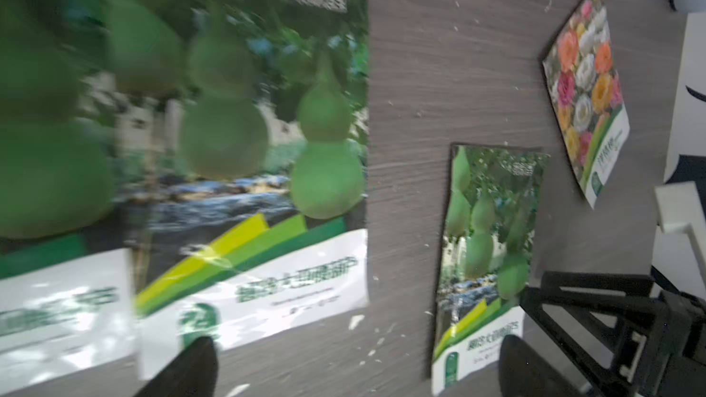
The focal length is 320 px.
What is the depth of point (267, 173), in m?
0.153
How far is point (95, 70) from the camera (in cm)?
11.4
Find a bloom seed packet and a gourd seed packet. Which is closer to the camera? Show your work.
Bloom seed packet: at (578, 67), depth ≈ 28.9 cm
Gourd seed packet: at (496, 176), depth ≈ 24.9 cm
Compare the depths: 24.9 < 28.9
Closer: gourd seed packet
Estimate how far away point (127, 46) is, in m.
0.118
